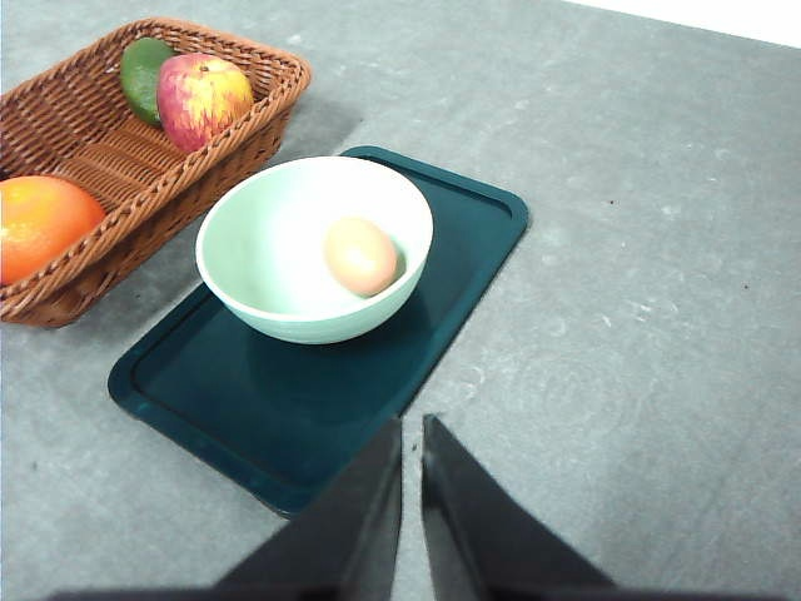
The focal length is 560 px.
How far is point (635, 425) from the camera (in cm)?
30.9
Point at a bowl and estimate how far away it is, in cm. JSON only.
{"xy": [270, 268], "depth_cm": 36.0}
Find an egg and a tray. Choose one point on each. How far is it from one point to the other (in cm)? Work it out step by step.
Egg: pixel (361, 253), depth: about 34.0 cm
Tray: pixel (187, 374), depth: about 33.4 cm
Difference in the image plane: about 12.4 cm
Depth difference = 34.0 - 33.4 = 0.6 cm
Total distance = sqrt(difference in the image plane^2 + depth difference^2) = sqrt(12.4^2 + 0.6^2) = 12.4 cm
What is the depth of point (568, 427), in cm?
30.9
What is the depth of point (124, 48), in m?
0.47
